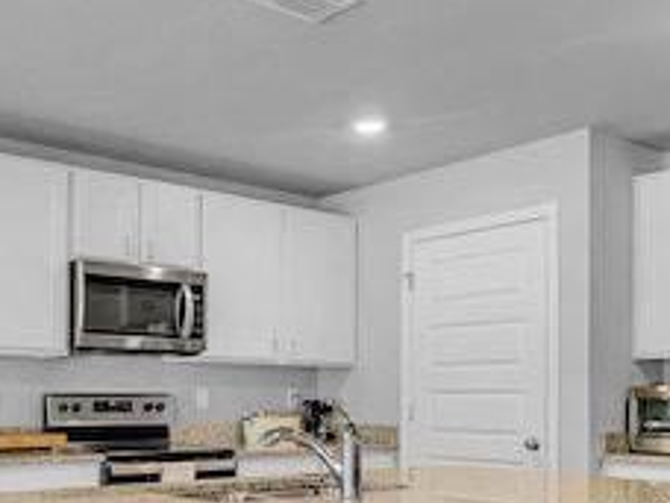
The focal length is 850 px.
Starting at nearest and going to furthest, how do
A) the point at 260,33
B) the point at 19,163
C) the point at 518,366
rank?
the point at 260,33 → the point at 19,163 → the point at 518,366

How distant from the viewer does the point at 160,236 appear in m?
4.47

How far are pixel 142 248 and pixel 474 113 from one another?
5.59 ft

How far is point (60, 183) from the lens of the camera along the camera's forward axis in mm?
4056

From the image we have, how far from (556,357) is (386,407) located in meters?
1.14

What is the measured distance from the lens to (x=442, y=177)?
5.15m

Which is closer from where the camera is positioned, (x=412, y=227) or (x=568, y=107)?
(x=568, y=107)

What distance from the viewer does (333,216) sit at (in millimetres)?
5445

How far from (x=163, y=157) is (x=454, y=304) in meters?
1.79

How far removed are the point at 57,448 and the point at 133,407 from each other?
765mm

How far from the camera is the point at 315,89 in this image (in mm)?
3798

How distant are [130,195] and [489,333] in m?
2.02

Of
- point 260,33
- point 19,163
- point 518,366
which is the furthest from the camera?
point 518,366

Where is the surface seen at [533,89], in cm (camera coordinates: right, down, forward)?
(78, -64, 396)

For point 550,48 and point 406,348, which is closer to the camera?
point 550,48

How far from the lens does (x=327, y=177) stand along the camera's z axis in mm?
5304

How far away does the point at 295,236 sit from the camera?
17.0ft

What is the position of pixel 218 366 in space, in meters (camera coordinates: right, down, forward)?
(-0.71, 0.69, 5.06)

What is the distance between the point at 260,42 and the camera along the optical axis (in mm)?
3283

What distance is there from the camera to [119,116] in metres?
3.98

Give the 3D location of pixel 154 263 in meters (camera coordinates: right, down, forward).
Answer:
(-0.96, 0.06, 4.43)

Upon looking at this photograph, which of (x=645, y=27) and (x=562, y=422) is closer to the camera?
(x=645, y=27)

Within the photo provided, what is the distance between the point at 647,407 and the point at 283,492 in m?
2.76
